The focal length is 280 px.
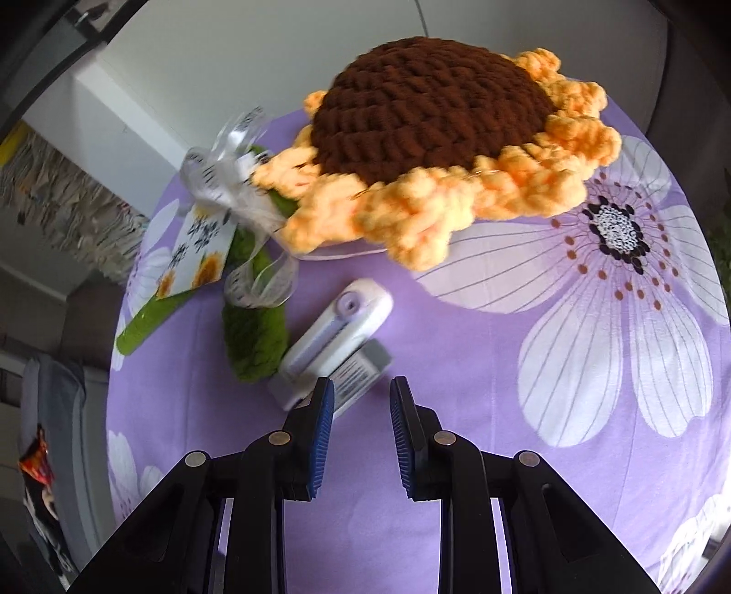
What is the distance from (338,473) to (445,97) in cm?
17.7

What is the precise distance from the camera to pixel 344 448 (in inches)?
5.04

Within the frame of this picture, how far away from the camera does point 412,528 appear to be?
10.4cm

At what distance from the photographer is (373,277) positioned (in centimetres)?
15.3

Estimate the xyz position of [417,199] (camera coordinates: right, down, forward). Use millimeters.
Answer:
(18, -37, 86)

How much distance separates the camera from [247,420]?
0.489ft

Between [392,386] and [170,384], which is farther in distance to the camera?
[170,384]

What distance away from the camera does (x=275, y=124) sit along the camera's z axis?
9.89 inches

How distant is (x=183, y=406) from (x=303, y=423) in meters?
0.14

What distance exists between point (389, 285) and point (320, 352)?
1.98 inches

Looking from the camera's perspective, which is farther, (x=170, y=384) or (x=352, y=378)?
(x=170, y=384)

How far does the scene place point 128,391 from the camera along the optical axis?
0.659 ft

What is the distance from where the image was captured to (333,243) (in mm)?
126

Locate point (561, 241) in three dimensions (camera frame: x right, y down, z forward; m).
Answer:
(0.109, -0.039, 0.124)

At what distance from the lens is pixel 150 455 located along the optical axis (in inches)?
6.59

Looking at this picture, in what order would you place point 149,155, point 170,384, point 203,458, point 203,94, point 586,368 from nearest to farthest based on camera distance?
1. point 203,458
2. point 586,368
3. point 170,384
4. point 203,94
5. point 149,155

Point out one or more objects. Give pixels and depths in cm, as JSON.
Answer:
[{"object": "crocheted sunflower", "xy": [434, 119], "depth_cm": 8.8}, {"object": "flower-print tag", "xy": [197, 256], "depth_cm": 16.4}, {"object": "green crocheted stem", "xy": [253, 337], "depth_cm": 12.9}, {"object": "ribbon", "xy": [228, 182], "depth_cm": 10.4}]

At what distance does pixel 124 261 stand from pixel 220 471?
54.08 inches
